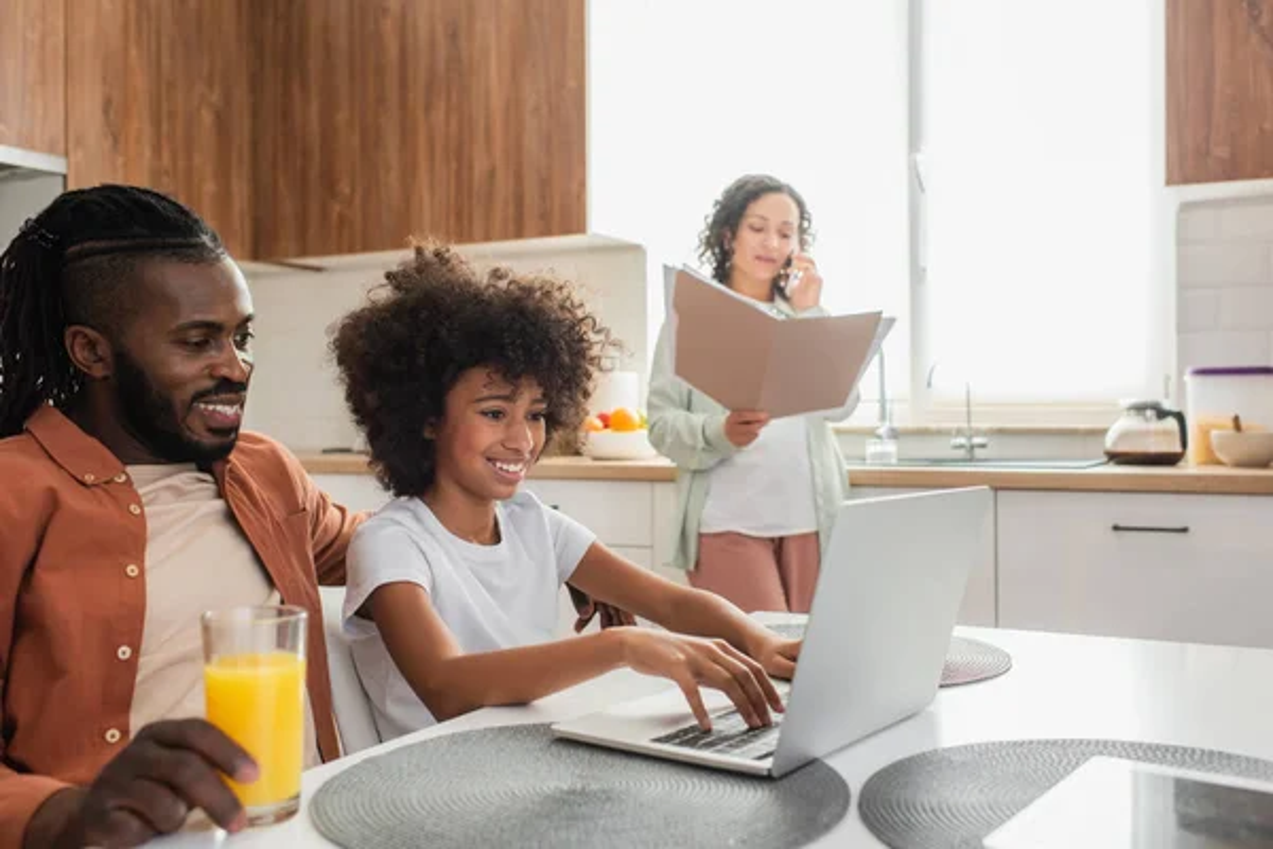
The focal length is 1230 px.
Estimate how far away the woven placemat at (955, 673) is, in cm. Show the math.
Opposite edges: (768, 628), (1011, 657)
True size ≈ 24.1 cm
Size in pixels = √((1011 - 768)² + (657 - 628)²) = 245 px
Depth = focal length × true size / size in pixels = 1230 × 24.1 / 245 = 121.0 cm
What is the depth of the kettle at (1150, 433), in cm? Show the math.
Opposite edges: (1105, 434), (1187, 434)
True size ≈ 17.6 cm
Size in pixels = 1187 - 1105 = 82 px
Depth = focal length × true size / size in pixels = 1230 × 17.6 / 82 = 264.0 cm
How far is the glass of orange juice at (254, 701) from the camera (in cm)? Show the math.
Opposite edges: (254, 605), (254, 825)
True size ≈ 13.1 cm
Size in pixels = 825 - 605 = 220 px
Depth = focal length × true size / size in pixels = 1230 × 13.1 / 220 = 73.2 cm
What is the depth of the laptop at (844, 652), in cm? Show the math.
Opposite edges: (639, 755), (989, 488)
True size ≈ 32.1 cm
Size in pixels = √((989 - 639)² + (755 - 488)²) = 440 px
Depth = focal length × true size / size in pixels = 1230 × 32.1 / 440 = 89.7 cm
